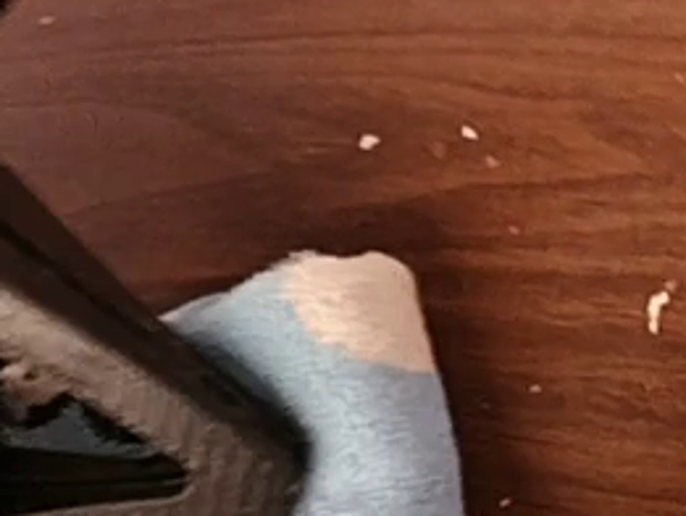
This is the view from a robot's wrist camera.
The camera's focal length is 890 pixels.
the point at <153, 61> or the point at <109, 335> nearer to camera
the point at <109, 335>

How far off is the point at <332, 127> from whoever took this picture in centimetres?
18.1cm

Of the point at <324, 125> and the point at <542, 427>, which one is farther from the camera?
the point at <324, 125>

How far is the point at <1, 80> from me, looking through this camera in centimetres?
25.9cm

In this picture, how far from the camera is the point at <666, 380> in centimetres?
13.2cm

